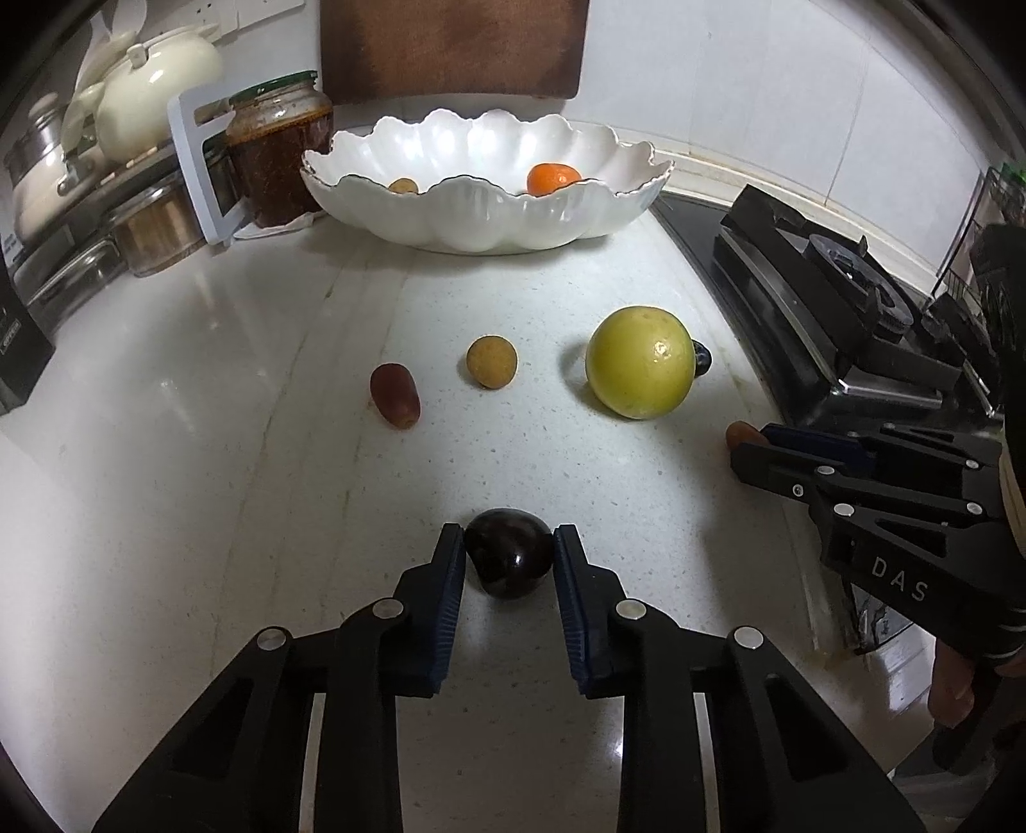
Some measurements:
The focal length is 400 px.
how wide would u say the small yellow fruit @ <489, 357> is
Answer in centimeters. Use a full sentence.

To grasp the small yellow fruit @ <489, 357>, the gripper must open about 2.3 cm.

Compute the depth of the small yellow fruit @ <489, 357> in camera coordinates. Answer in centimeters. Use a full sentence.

The small yellow fruit @ <489, 357> lies at roughly 16.4 cm from the camera.

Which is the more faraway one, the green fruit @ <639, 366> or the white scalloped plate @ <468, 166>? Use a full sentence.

In this photo, of the green fruit @ <639, 366> and the white scalloped plate @ <468, 166>, the more distant one is the white scalloped plate.

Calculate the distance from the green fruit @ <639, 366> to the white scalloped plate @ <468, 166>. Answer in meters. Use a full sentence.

The distance separating the green fruit @ <639, 366> and the white scalloped plate @ <468, 166> is roughly 0.323 m.

